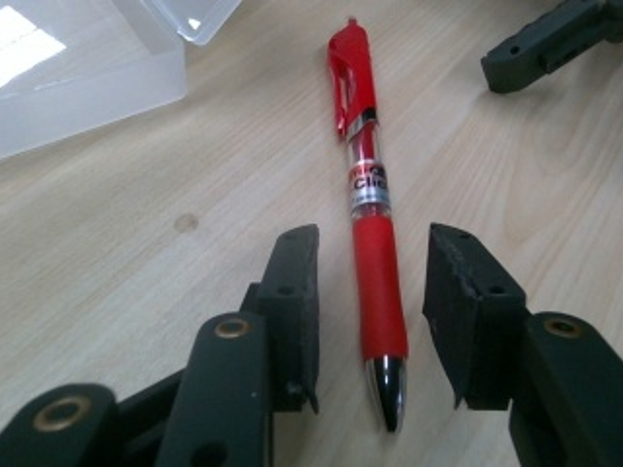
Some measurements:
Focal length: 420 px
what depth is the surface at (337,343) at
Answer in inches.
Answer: I'd estimate 4.2 inches.
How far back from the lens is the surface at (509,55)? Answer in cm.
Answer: It's about 14.8 centimeters away.
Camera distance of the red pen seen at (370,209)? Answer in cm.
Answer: Depth: 12.0 centimeters.
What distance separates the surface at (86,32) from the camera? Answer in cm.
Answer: Roughly 14.8 centimeters.
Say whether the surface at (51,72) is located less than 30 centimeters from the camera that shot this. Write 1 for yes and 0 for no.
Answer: 1
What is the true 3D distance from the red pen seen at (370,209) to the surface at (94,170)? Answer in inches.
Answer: 3.1 inches
